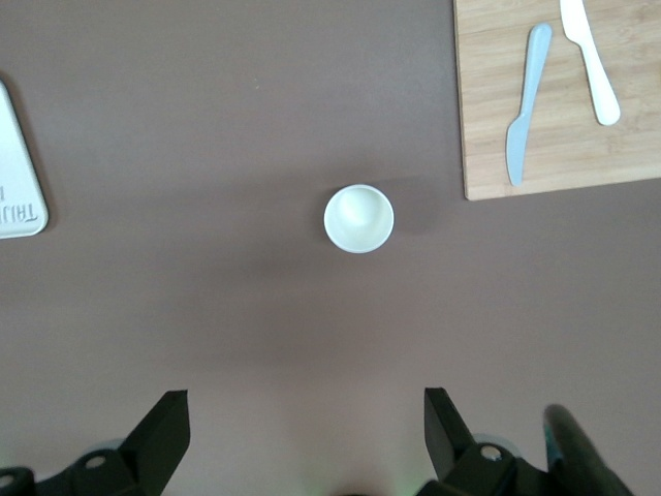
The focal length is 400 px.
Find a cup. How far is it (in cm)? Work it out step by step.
Position in the image: (358, 216)
Edge pixels: (324, 218), (394, 218)
Size in pixels = 394 − 324 = 70 px
Real size ≈ 7.7 cm
Depth = focal length × real size ÷ size in pixels = 400 × 7.7 ÷ 70 = 44.0 cm
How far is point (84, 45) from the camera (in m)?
0.492
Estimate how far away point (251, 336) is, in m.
0.586
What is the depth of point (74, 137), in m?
0.526
